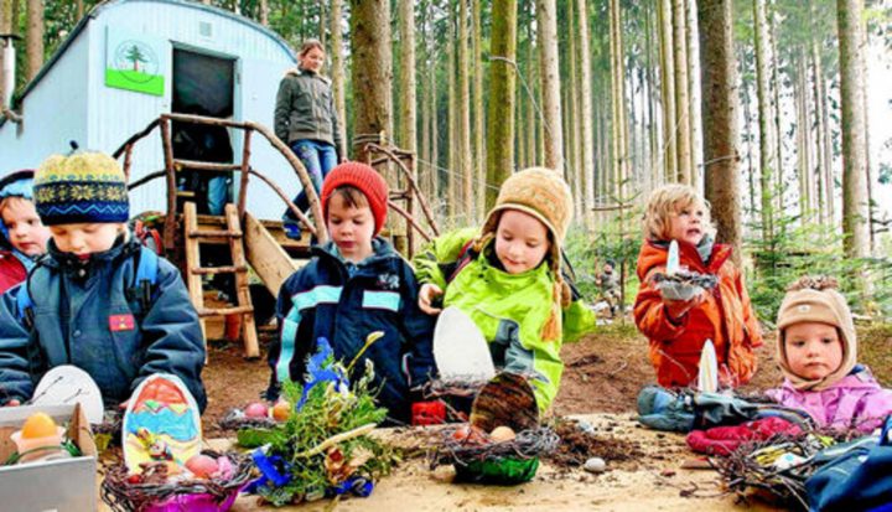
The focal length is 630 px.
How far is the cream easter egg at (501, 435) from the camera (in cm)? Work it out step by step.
Endpoints: (488, 436), (515, 432)
True span ≈ 7.1 cm
Span in the image = sqrt((515 - 488)^2 + (436 - 432)^2) = 27 px
Depth = focal length * true span / span in the image = 630 * 7.1 / 27 = 165.7 cm
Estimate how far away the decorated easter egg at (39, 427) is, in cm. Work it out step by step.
Endpoints: (20, 430), (57, 429)
True span ≈ 8.3 cm
Span in the image = sqrt((57 - 20)^2 + (430 - 429)^2) = 37 px
Depth = focal length * true span / span in the image = 630 * 8.3 / 37 = 141.3 cm
